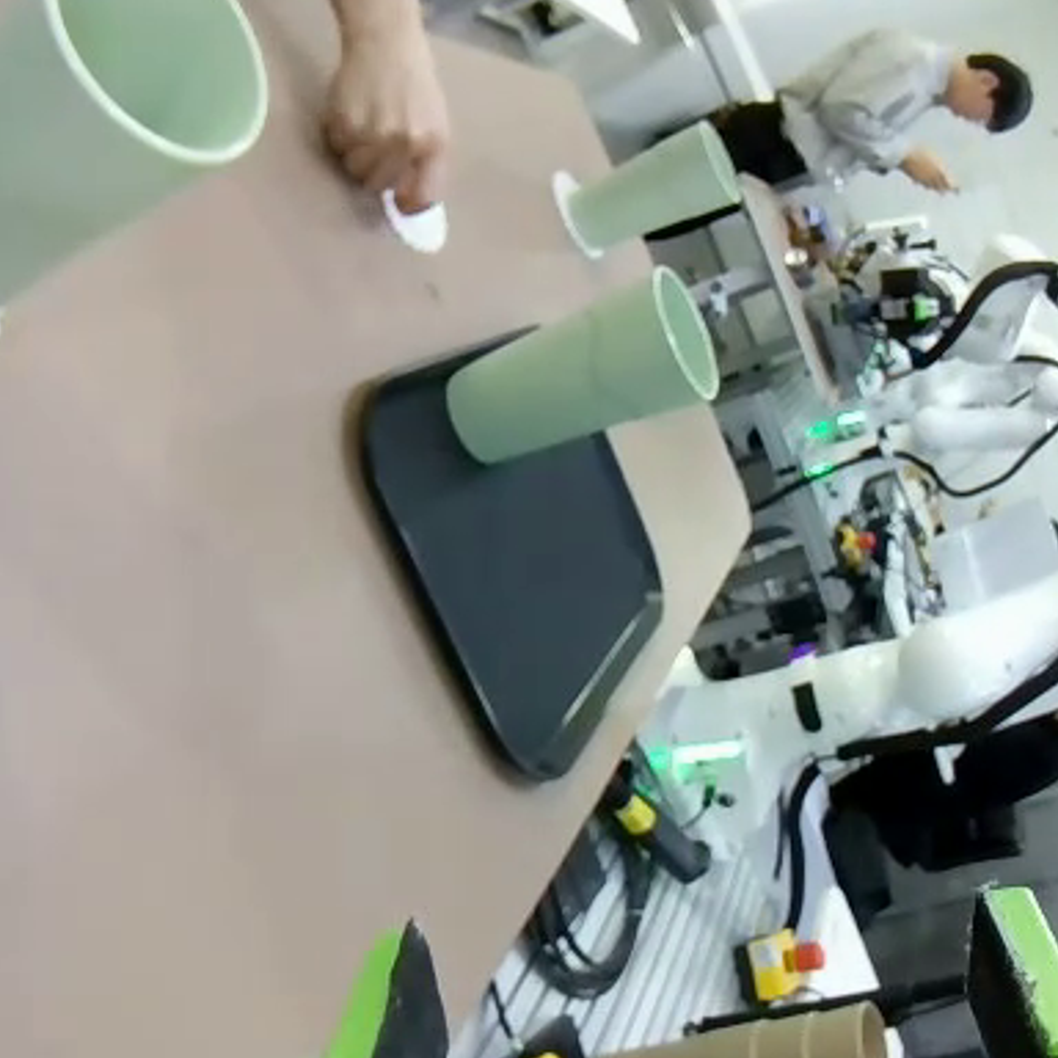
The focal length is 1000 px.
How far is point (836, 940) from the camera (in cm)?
129.7
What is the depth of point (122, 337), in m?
0.387
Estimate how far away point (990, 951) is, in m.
0.118
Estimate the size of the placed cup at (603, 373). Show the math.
True size ≈ 17.3 cm
Endpoints: (465, 443), (704, 323)
Size in pixels = √((704 − 465)² + (443 − 323)²) = 267 px
